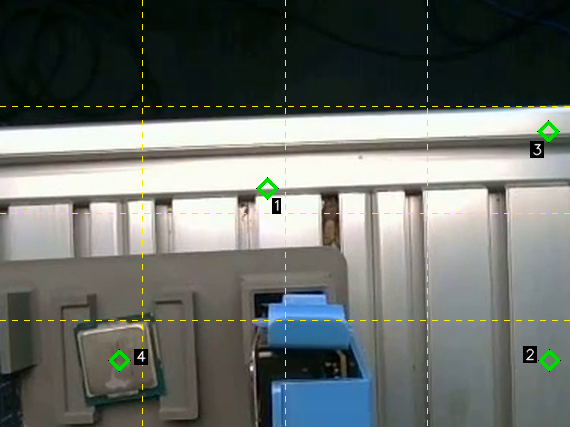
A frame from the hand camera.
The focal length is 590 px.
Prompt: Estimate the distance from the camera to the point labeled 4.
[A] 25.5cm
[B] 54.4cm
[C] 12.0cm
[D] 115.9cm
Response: [A]

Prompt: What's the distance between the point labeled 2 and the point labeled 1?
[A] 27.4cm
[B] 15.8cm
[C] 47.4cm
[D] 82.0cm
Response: [B]

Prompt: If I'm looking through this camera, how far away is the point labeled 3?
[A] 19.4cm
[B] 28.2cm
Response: [B]

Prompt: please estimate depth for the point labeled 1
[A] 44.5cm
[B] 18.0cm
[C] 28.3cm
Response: [C]

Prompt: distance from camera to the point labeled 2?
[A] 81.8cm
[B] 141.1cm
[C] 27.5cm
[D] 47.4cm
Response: [C]

